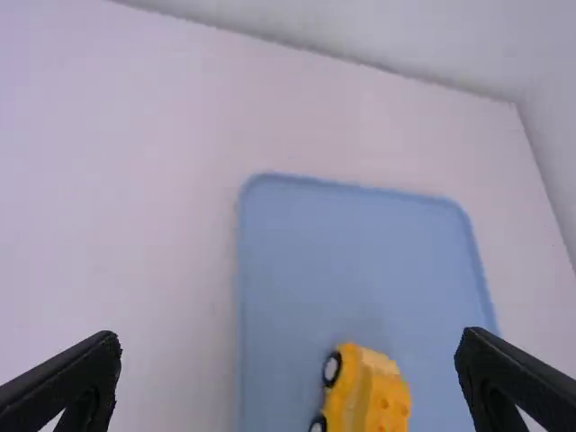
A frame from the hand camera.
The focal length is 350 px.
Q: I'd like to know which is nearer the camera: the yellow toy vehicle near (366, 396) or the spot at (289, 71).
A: yellow toy vehicle near (366, 396)
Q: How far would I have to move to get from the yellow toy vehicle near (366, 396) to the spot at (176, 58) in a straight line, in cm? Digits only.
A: 36.3
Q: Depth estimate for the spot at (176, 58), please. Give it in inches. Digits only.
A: 14.6
